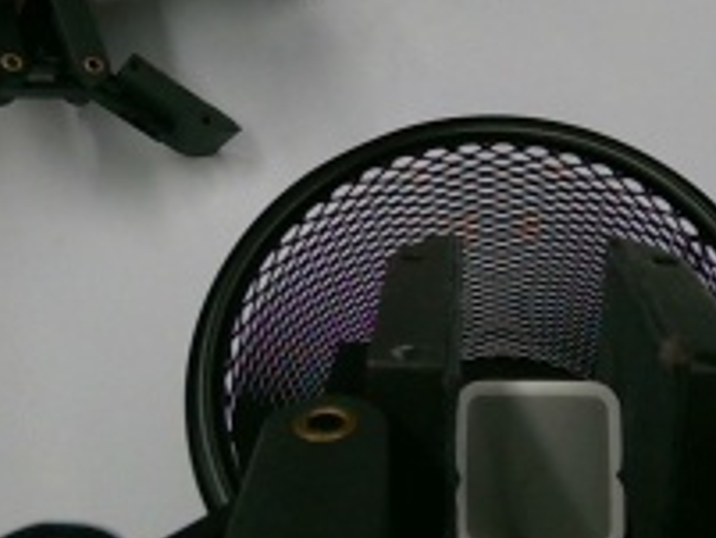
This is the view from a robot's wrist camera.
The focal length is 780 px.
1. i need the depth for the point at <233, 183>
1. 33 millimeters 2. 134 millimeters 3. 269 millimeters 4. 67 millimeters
3
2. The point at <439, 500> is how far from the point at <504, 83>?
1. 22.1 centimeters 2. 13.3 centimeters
1
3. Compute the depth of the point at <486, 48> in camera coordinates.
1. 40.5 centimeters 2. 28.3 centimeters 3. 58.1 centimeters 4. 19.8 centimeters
2
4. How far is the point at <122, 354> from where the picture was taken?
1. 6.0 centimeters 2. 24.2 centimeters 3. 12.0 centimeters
2
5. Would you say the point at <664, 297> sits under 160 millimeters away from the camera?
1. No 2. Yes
2
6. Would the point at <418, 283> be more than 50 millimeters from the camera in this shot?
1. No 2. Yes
2
